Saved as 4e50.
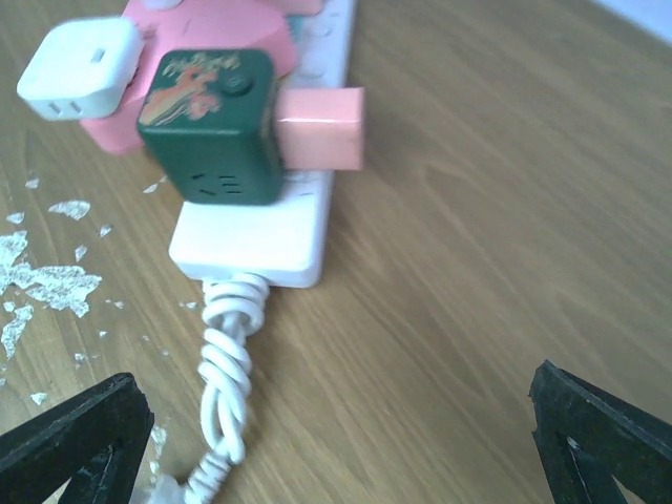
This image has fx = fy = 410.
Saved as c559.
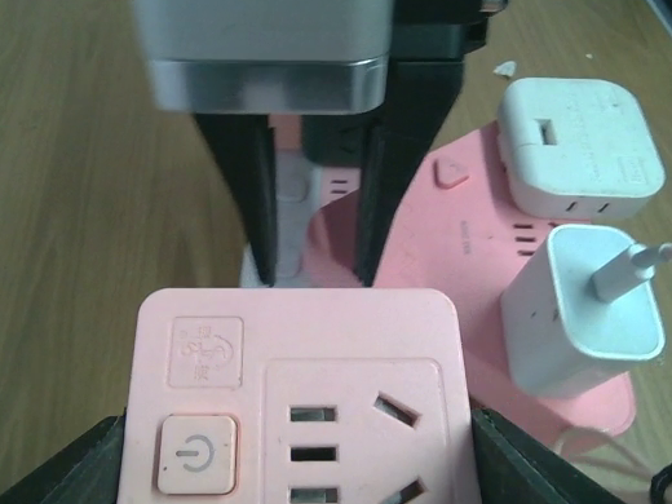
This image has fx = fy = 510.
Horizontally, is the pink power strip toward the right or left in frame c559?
right
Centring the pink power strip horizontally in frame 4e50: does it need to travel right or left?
right
